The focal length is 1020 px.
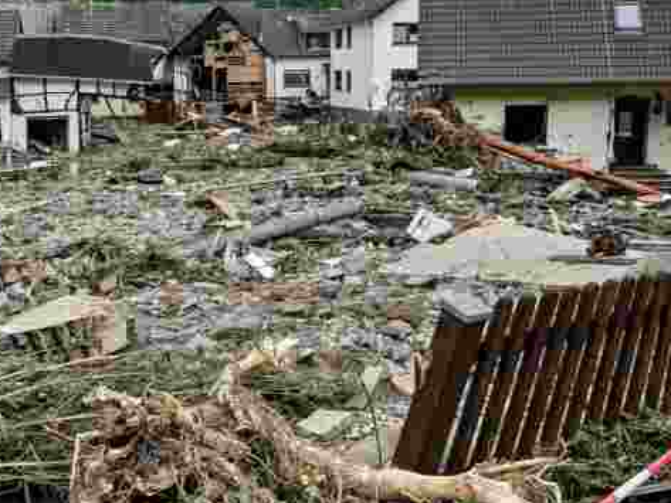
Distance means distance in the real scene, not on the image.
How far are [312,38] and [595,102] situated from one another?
3361 cm

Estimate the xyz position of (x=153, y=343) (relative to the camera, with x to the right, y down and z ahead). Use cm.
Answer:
(-158, 80, 876)

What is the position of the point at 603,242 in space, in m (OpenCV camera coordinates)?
(3.22, -0.09, 13.08)

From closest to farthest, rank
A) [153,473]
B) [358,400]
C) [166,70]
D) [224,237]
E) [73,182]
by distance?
[153,473], [358,400], [224,237], [73,182], [166,70]

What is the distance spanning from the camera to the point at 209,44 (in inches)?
2112

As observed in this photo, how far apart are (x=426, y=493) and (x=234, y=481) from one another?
3.31 ft

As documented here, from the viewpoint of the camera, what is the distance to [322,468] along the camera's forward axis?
3.70 m

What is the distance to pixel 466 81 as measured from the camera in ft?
84.5

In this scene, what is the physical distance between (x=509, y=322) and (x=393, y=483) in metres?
0.97

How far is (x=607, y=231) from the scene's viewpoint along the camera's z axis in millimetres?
14378

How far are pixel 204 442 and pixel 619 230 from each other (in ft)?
42.4

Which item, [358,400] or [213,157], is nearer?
[358,400]

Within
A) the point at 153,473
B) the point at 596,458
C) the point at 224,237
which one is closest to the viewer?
the point at 153,473

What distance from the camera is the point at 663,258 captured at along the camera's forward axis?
13.3 metres

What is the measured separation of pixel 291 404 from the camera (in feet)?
22.0

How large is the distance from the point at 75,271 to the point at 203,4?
59.7 meters

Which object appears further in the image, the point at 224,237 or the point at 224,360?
the point at 224,237

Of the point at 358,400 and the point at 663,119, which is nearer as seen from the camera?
the point at 358,400

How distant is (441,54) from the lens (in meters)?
26.4

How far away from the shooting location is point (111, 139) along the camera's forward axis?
37761 millimetres

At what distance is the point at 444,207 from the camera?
17.1m

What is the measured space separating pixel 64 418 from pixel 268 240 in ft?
27.0

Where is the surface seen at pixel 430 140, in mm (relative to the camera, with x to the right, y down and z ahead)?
(2015, -2401, 22927)
